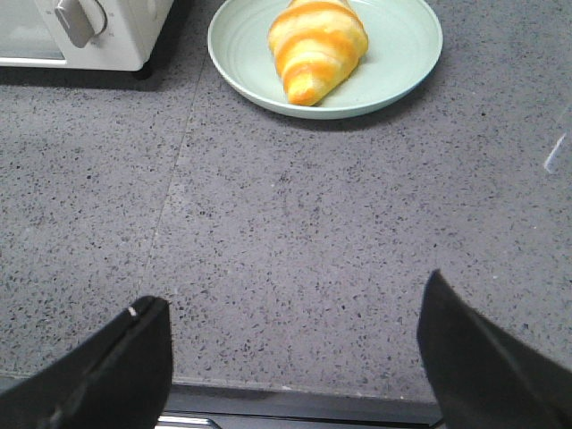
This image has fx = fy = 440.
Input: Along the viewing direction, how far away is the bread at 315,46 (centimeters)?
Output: ~34 centimeters
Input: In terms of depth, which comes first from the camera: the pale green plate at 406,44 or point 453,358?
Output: point 453,358
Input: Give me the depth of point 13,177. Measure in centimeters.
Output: ~33 centimeters
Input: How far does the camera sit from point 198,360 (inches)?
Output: ~10 inches
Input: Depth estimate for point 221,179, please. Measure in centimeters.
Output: ~32 centimeters
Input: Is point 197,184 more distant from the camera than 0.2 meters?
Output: yes
